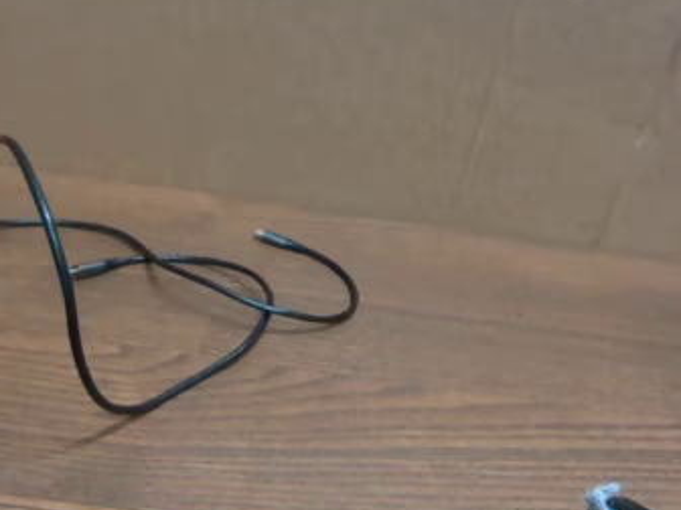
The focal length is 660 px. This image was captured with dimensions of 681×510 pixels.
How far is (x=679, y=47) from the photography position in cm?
58.6

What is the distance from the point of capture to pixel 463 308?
506 millimetres

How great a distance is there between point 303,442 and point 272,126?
33.0cm

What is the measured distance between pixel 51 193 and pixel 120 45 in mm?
140

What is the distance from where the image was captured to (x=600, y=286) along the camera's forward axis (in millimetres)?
588

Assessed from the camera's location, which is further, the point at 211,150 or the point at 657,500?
the point at 211,150

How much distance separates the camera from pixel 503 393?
420mm

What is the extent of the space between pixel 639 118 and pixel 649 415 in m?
0.294

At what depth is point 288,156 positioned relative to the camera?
606 millimetres

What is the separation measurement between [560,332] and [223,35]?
36.0 cm

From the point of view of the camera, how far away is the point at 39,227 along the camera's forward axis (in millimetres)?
499

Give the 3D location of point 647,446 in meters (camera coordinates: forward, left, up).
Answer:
(0.399, -0.180, -0.113)

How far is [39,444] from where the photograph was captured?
0.306 m

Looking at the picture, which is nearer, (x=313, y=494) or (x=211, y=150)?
(x=313, y=494)

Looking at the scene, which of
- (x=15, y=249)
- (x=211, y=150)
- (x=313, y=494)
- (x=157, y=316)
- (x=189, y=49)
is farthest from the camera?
(x=211, y=150)

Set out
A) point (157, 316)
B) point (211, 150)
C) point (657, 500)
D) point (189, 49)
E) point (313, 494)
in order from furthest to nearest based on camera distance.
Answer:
point (211, 150)
point (189, 49)
point (157, 316)
point (657, 500)
point (313, 494)

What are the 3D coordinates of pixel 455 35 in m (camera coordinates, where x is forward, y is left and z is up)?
(0.570, -0.094, 0.182)

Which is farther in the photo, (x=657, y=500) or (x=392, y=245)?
(x=392, y=245)

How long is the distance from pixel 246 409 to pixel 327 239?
236 millimetres

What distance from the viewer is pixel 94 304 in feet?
1.381

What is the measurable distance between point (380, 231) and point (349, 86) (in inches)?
5.14

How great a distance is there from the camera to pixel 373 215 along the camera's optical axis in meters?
0.635

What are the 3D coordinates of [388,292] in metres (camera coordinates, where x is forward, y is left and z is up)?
(0.508, -0.035, -0.029)
